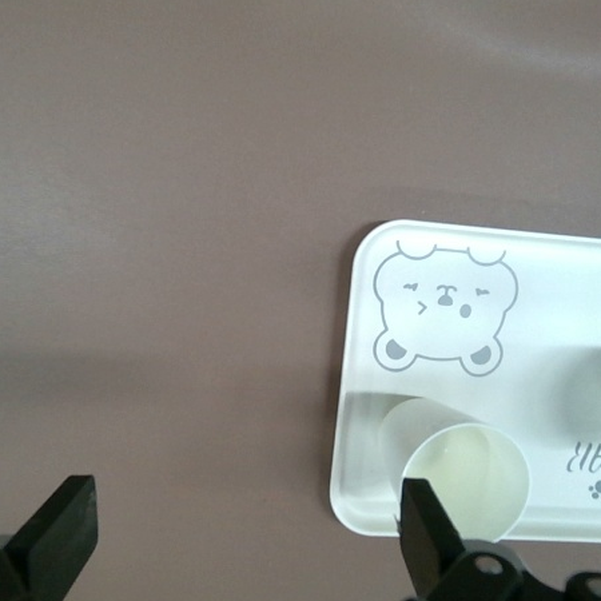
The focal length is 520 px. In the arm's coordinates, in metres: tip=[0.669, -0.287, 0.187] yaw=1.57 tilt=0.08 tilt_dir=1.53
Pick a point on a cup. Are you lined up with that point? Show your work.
Cup: pixel (473, 465)
Spot straight below the gripper: (242, 375)
Offset right in the picture ≈ 0.156 m
Offset up in the picture ≈ -0.063 m
Picture right, in the arm's axes = (cos(yaw), sin(yaw)) = (cos(1.57), sin(1.57)) = (0.001, 1.000)
Picture up, in the arm's axes = (-sin(yaw), cos(yaw)) = (-1.000, 0.001)
Move = offset right × picture right + offset up × picture up = 0.156 × (0.001, 1.000) + (-0.063) × (-1.000, 0.001) = (0.063, 0.156) m
New position = tip + move = (0.669, -0.287) + (0.063, 0.156) = (0.732, -0.131) m
Distance to move = √(0.063² + 0.156²) = 0.168 m
Lined up (within 0.02 m)? 0.168 ≥ 0.02, so no
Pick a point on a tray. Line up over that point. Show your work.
Tray: pixel (557, 310)
Spot straight below the gripper: (242, 375)
Offset right in the picture ≈ 0.224 m
Offset up in the picture ≈ 0.040 m
Picture right, in the arm's axes = (cos(yaw), sin(yaw)) = (cos(1.57), sin(1.57)) = (0.001, 1.000)
Picture up, in the arm's axes = (-sin(yaw), cos(yaw)) = (-1.000, 0.001)
Move = offset right × picture right + offset up × picture up = 0.224 × (0.001, 1.000) + 0.040 × (-1.000, 0.001) = (-0.040, 0.224) m
New position = tip + move = (0.669, -0.287) + (-0.040, 0.224) = (0.629, -0.063) m
Distance to move = √((-0.040)² + 0.224²) = 0.228 m
Already lined up (within 0.02 m)? 0.228 ≥ 0.02, so no
